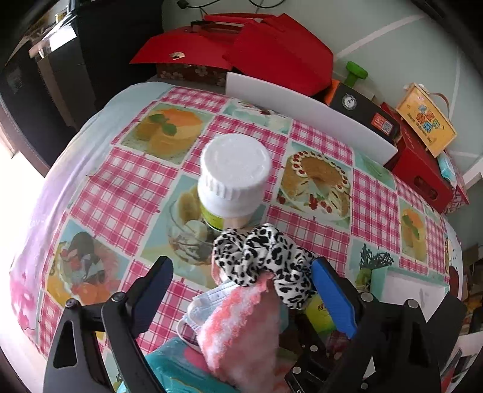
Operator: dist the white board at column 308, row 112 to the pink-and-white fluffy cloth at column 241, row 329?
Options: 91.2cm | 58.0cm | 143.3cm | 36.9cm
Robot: 36.9cm
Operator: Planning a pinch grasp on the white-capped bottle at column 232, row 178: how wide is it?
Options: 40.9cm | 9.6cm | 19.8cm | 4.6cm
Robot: 4.6cm
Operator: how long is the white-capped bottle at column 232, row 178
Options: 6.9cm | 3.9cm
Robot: 6.9cm
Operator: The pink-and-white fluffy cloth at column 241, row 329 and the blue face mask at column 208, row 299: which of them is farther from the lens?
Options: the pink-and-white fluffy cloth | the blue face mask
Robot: the blue face mask
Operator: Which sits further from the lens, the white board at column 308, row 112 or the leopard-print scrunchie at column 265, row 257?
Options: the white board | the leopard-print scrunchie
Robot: the white board
